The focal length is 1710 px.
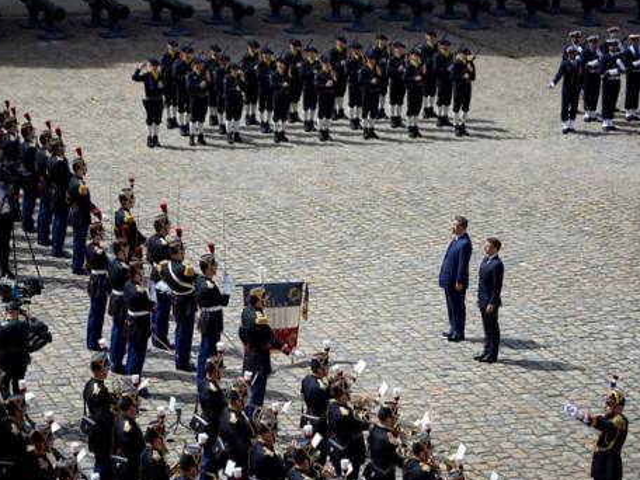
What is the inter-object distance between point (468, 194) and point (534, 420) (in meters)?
8.99

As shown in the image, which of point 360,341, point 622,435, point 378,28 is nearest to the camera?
point 622,435

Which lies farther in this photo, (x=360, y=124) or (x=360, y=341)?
(x=360, y=124)

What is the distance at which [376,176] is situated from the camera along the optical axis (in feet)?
93.8

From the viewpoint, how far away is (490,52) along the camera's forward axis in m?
38.3

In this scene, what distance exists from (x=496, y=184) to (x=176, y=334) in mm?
9242

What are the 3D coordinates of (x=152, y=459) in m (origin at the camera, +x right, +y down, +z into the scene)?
(-1.55, 2.03, 15.77)

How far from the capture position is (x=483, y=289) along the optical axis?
21.1m

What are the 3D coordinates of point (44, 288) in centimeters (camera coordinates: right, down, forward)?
(-374, 66, 2307)

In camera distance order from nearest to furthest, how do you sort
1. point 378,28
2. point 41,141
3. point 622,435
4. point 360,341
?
1. point 622,435
2. point 360,341
3. point 41,141
4. point 378,28

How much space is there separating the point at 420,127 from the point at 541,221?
644cm

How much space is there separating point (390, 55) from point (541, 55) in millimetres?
7419

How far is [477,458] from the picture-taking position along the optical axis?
1821cm

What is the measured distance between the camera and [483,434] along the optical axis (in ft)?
61.6

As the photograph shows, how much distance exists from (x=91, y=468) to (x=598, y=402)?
592 cm

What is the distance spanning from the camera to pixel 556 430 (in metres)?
19.0

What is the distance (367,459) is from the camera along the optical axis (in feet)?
58.9

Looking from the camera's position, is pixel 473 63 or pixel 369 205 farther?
pixel 473 63

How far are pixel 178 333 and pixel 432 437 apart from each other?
3.63 m

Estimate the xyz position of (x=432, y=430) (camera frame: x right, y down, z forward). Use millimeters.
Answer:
(1244, 2095, 18825)

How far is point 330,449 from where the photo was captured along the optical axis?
17.2 metres

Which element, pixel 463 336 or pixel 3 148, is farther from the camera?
pixel 3 148

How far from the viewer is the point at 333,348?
21056mm
